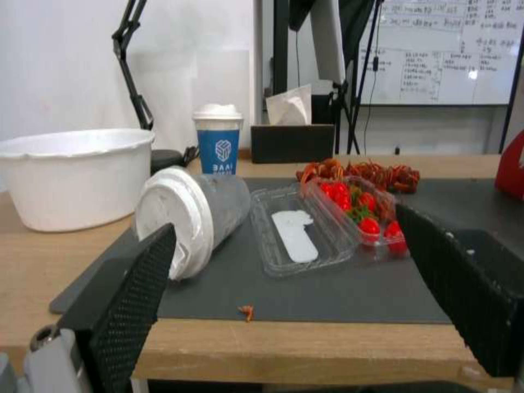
### Estimate how far from the lens point x=259, y=300 is. Give it in cm.
25.6 cm.

### What depth does the camera see the lidded cup seen at x=190, y=218 at? Give it in cm.
25.0 cm.

### Compute the depth of point x=325, y=268 in camera coordinates. Give it in cm.
29.8 cm.

### Point x=388, y=138 vs point x=230, y=146, which is nearer the lens?
Point x=230, y=146.

### Can you estimate how far the lidded cup seen at x=190, y=218 is from point x=259, y=300? Give it in cm.
8.8 cm.

### What distance separates point x=388, y=26 from the camera? Give it in cm.
226.9 cm.

### Who's closer to the camera, point x=379, y=33 or point x=21, y=269?
Point x=21, y=269.

